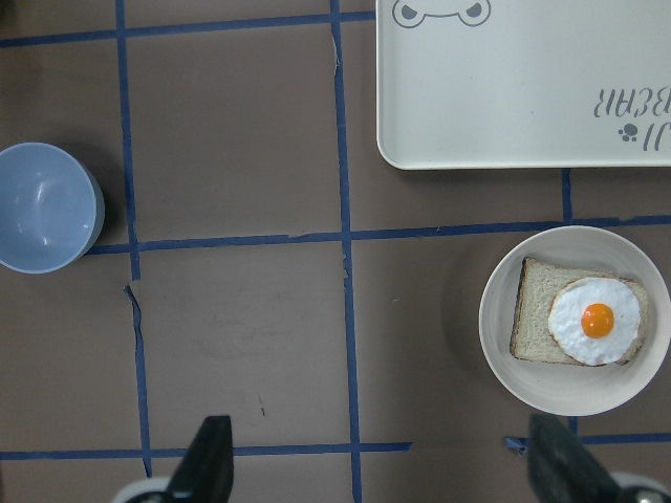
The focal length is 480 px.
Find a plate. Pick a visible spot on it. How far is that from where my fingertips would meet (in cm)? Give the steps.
Where the fingertips would meet: pixel (375, 427), depth ≈ 16.0 cm
Plate: pixel (564, 390), depth ≈ 52.4 cm
Forward = object depth - fingertip depth = 52.4 - 16.0 = 36.4 cm
Right of the fingertips ≈ 23.1 cm
Down from the fingertips ≈ 9.3 cm
Straight-line distance = sqrt(forward^2 + right^2 + down^2) = sqrt(36.4^2 + 23.1^2 + 9.3^2) = 44.1 cm
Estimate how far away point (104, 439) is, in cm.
56.0
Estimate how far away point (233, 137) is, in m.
0.540
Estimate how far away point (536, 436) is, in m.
0.139
